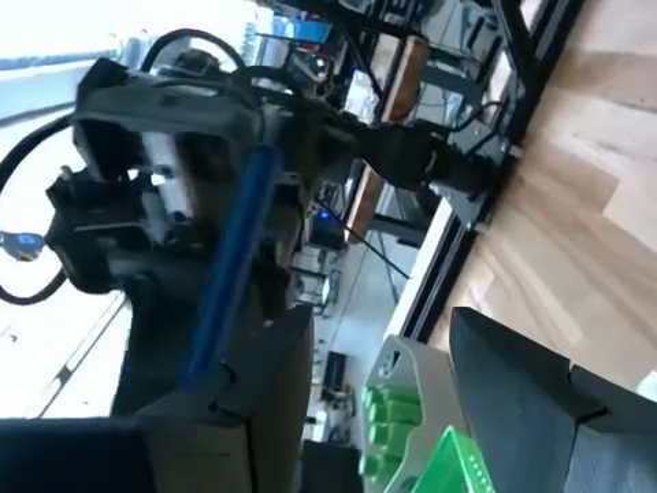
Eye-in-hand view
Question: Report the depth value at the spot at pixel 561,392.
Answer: around 0.06 m

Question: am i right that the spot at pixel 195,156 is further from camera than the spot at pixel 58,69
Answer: nope

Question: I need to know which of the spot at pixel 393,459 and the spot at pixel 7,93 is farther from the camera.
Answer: the spot at pixel 7,93

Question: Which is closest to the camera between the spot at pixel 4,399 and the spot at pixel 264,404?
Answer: the spot at pixel 264,404

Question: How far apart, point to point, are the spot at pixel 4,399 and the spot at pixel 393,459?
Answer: around 3.41 m

